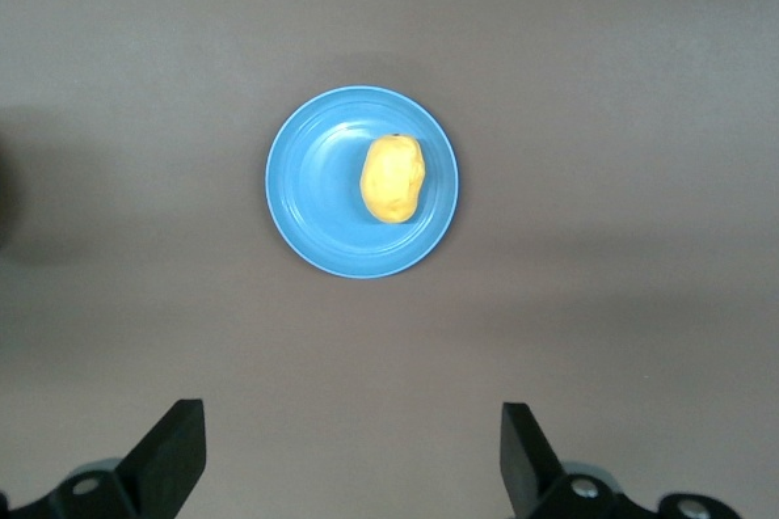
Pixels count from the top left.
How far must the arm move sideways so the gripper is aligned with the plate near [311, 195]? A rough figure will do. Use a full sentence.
The lateral offset of the plate from the gripper fingertips is 71mm to the left.
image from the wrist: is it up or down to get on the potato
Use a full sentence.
In image space, the end effector points at the potato after moving up.
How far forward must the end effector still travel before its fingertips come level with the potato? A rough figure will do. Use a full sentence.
Along where the gripper points, the separation between its tips and the potato is 337mm.
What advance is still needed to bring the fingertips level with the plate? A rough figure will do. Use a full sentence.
The forward distance from the fingertips along the tool axis to the plate is 385mm.
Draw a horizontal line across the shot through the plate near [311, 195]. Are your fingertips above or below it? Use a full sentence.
In the shot, the fingertips are below the plate near [311, 195].
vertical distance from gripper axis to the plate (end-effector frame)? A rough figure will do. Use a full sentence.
The up/down move of the end effector in its own frame that lines it up with the plate is 52mm up.
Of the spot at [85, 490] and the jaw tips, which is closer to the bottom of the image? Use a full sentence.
The spot at [85, 490] is closer to the bottom edge than the jaw tips.
